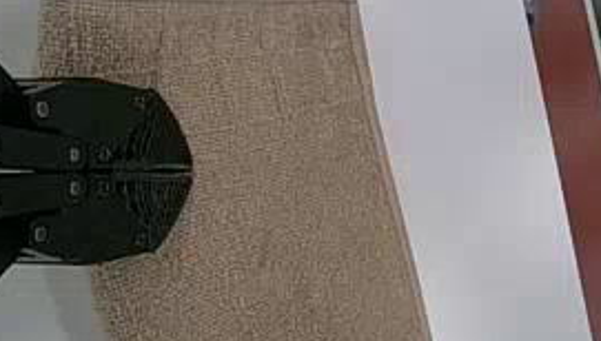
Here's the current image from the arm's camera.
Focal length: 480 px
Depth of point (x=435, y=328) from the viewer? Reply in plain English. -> I'd estimate 29.0 cm.
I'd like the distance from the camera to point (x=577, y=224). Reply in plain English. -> Its depth is about 211.6 cm.
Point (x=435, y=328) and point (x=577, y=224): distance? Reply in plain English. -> Best guess: 219.6 cm.
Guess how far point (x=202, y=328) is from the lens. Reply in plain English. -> I'd estimate 20.8 cm.
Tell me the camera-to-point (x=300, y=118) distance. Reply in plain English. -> Looks like 24.5 cm.
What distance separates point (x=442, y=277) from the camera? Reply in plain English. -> Approximately 29.8 cm.
